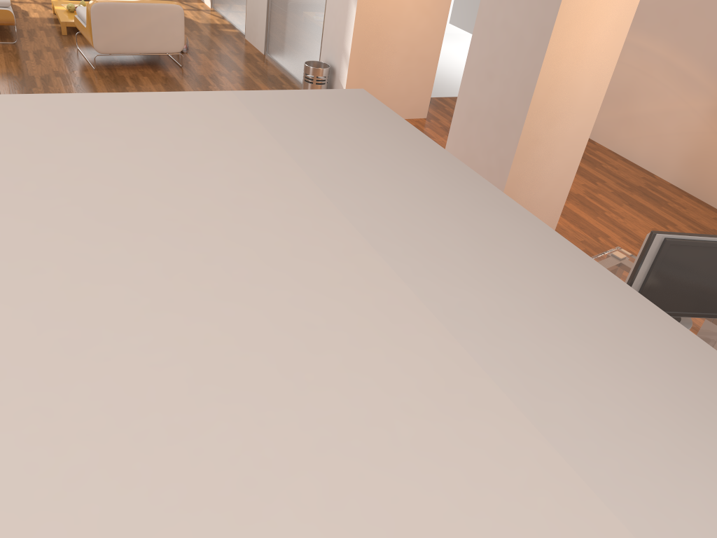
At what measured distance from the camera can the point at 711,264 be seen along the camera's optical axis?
7.70 ft

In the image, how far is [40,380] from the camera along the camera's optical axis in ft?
0.63

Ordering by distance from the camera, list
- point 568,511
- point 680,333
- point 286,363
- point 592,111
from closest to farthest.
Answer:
point 568,511, point 286,363, point 680,333, point 592,111

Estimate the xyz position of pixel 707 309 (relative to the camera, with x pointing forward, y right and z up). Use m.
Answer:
(2.48, 1.40, -0.16)

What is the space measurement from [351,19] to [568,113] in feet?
8.02

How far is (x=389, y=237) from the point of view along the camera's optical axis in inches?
11.7

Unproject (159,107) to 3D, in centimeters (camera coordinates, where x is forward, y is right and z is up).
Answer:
(39, -13, 10)

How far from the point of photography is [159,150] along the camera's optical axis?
0.34 meters

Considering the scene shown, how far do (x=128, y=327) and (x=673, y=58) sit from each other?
657cm

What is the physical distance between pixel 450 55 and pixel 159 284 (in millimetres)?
13101

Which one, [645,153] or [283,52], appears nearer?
[645,153]

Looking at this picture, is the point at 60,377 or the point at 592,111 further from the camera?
the point at 592,111

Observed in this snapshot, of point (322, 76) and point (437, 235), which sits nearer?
point (437, 235)

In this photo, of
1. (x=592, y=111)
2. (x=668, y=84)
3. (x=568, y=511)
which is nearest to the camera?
(x=568, y=511)

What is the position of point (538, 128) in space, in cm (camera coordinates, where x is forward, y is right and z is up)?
(394, 114, 89)

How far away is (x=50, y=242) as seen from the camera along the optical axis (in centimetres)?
25

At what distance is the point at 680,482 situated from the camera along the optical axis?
0.64 ft

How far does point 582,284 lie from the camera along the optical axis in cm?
29

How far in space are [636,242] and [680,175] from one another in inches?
60.1

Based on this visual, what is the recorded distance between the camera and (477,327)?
25cm

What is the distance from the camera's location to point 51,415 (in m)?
0.18

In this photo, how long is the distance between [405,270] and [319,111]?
0.19 m

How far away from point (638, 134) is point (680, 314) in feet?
14.0
